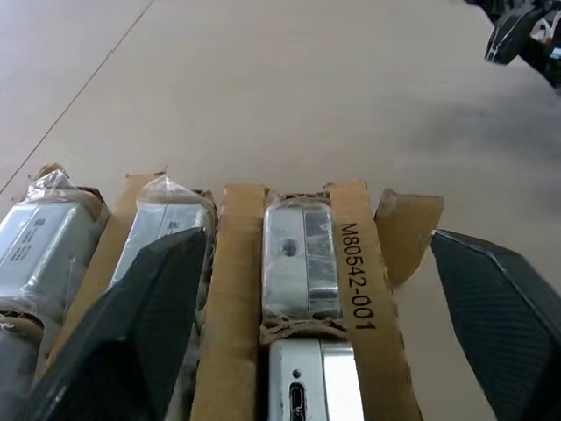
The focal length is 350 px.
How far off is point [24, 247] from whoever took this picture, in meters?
About 0.111 meters.
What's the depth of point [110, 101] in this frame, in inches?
I'd estimate 9.4 inches.
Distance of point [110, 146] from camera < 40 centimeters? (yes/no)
yes
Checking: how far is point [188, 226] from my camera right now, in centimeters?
Around 11.8 centimeters.
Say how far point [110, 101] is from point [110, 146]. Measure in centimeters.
Somewhere around 5.1 centimeters.
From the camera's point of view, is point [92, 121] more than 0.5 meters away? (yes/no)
no
